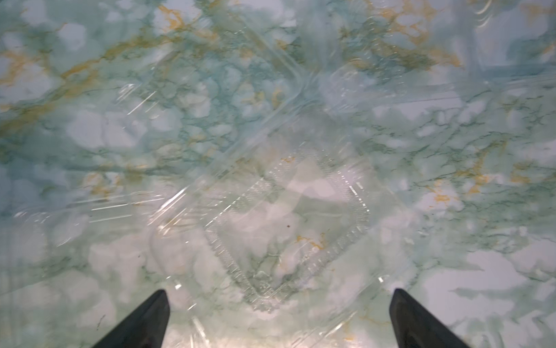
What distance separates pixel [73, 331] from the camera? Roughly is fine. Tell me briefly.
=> Pixel [73, 331] sits about 8 in away.
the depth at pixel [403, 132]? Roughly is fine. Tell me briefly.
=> The depth is 9 in.
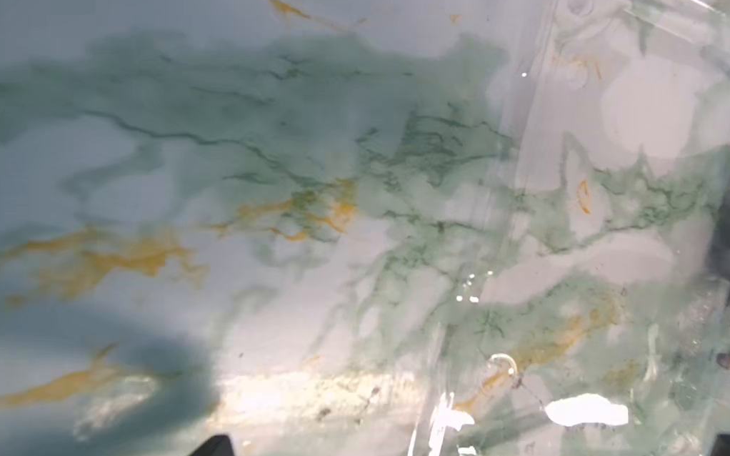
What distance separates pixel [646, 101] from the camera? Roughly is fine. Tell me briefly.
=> Pixel [646, 101] sits about 6 in away.
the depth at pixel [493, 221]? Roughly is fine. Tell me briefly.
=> The depth is 5 in.
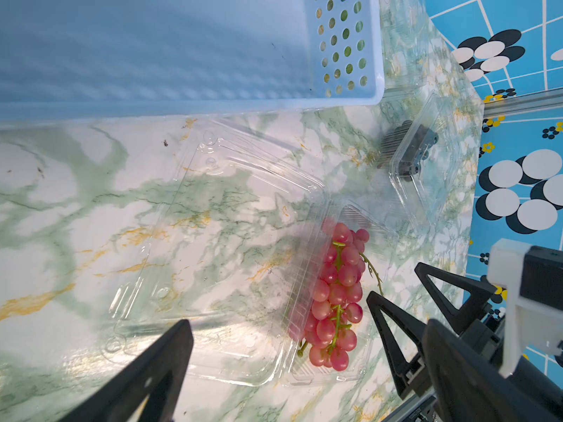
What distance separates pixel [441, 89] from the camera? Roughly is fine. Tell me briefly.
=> Pixel [441, 89] sits about 18 in away.
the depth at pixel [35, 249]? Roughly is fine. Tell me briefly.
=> The depth is 6 in.
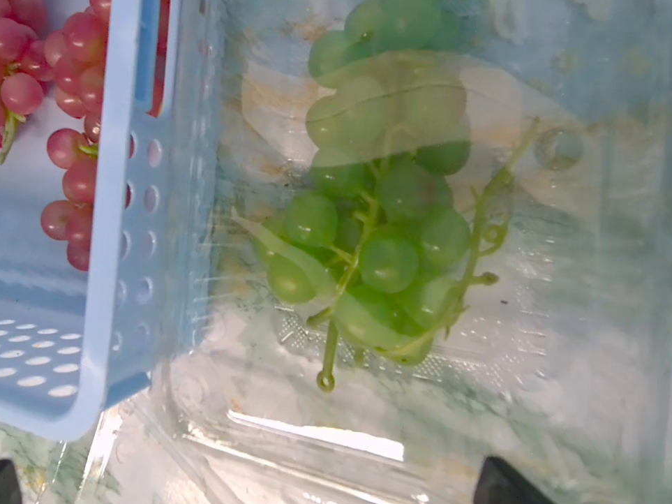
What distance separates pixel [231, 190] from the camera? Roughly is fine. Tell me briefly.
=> Pixel [231, 190] sits about 8 in away.
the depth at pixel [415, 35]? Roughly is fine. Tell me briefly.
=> The depth is 6 in.
